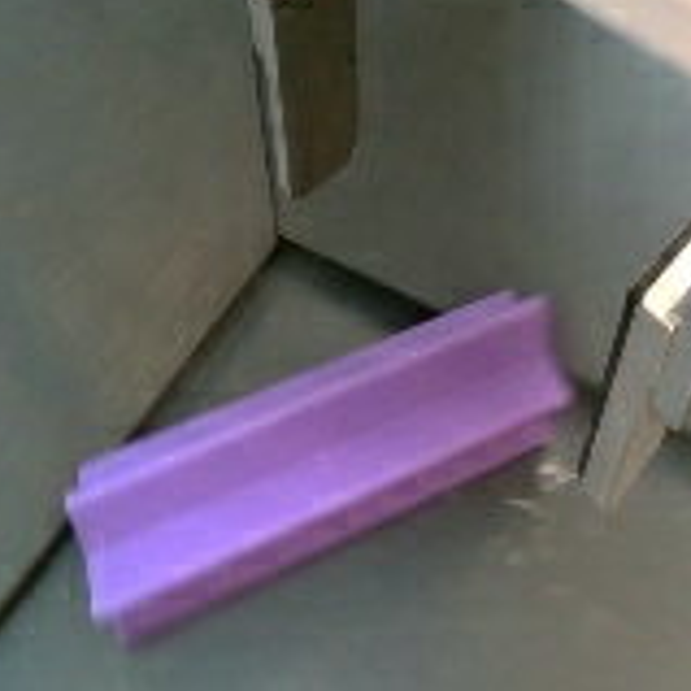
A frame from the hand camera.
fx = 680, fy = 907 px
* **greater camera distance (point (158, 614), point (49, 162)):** point (49, 162)
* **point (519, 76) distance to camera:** 25 centimeters
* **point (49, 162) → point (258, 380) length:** 9 centimeters
